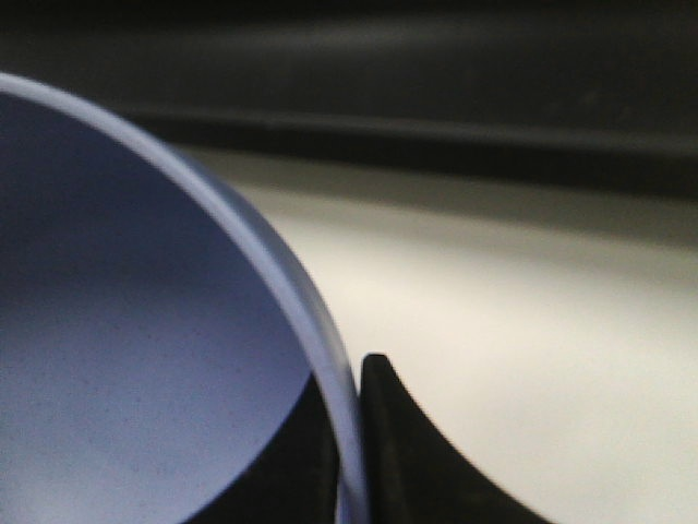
Report the depth value at the spot at (45, 373). In inches, please.
5.9 inches
For the spot at (298, 249) and the blue bowl-like vessel at pixel (143, 328), whose distance to the camera is larger?
The spot at (298, 249)
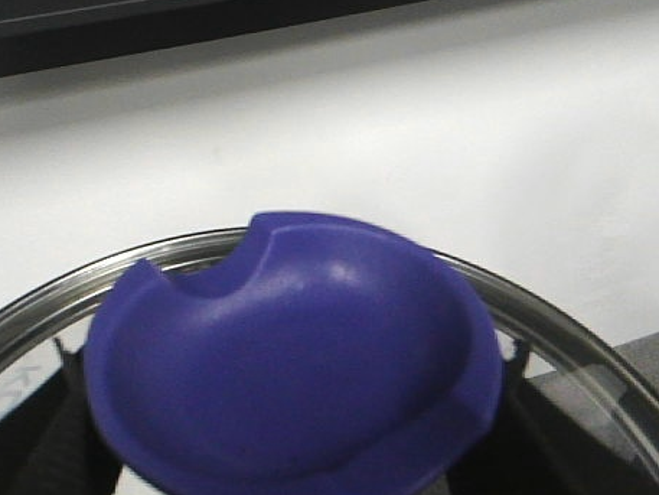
Report the depth value at the spot at (117, 221). In inches, please.
14.8 inches
For the spot at (482, 159) and the spot at (390, 452), whose distance to the camera is larger?
The spot at (482, 159)
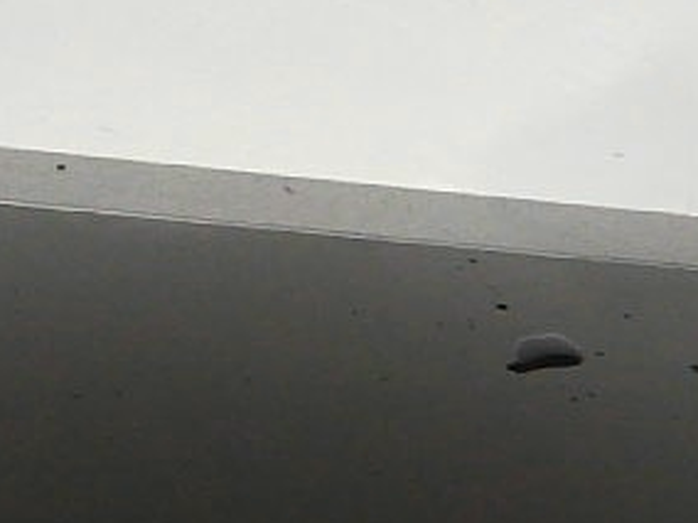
Report the depth value at the spot at (635, 57). In inches, please.
21.9 inches
